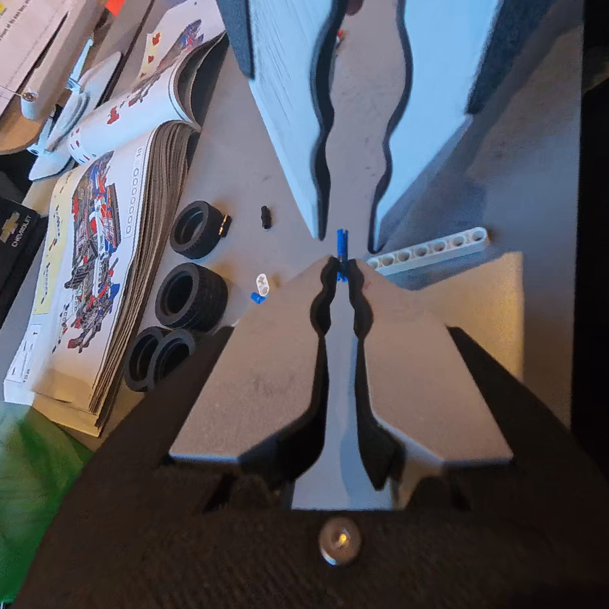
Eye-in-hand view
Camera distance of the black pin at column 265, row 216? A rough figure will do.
about 23 cm
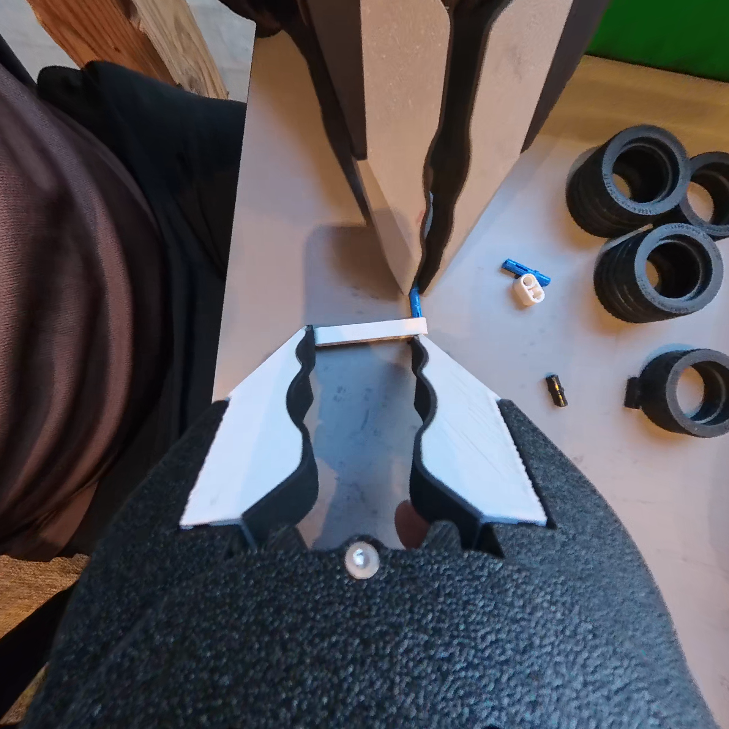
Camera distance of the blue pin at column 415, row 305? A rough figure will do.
about 15 cm
